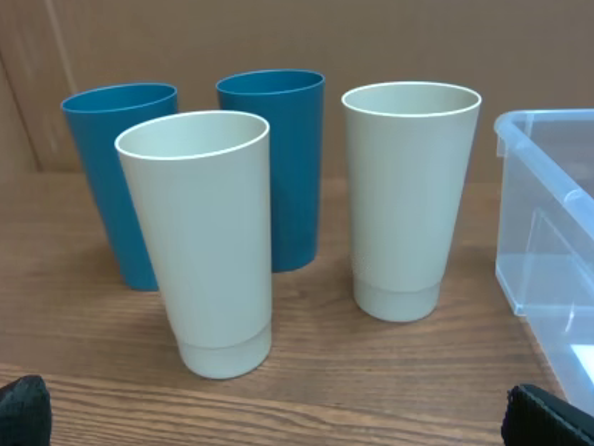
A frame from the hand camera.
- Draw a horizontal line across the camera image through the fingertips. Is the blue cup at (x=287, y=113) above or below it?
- above
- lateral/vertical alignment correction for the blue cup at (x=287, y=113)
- 0.2 in right, 0.0 in up
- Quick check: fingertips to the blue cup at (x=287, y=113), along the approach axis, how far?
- 11.4 in
